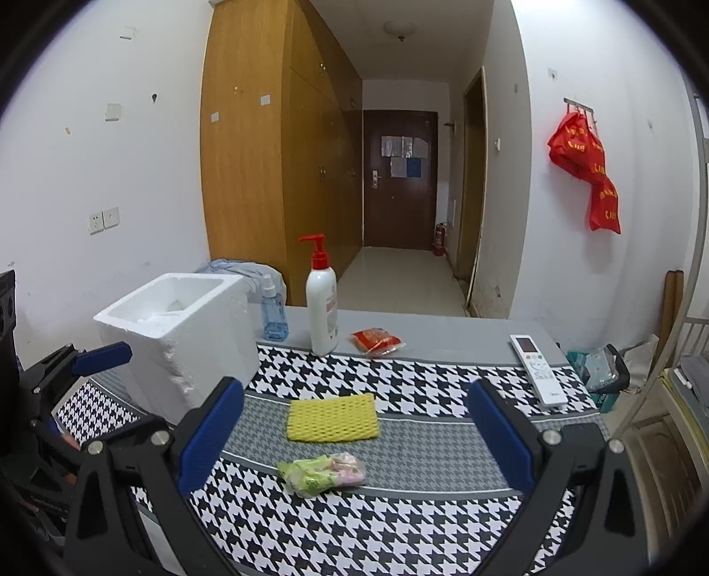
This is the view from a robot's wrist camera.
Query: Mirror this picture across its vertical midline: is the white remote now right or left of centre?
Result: left
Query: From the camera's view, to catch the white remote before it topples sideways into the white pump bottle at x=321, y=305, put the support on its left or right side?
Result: left
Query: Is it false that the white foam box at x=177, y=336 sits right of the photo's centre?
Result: yes
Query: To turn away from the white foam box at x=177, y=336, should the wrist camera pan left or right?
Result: right
